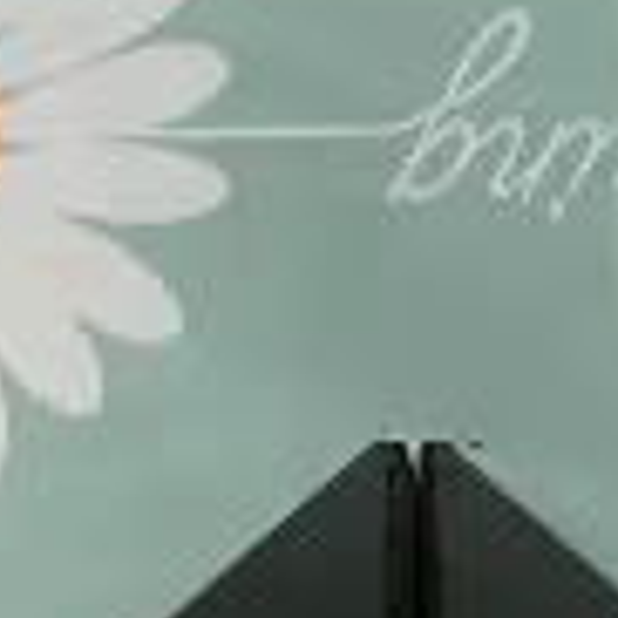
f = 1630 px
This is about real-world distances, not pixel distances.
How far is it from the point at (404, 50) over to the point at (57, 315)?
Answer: 7.8 centimeters
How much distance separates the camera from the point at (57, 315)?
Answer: 27.8 centimeters
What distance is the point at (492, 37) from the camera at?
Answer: 30.2 centimeters
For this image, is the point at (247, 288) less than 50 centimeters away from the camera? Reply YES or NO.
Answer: YES
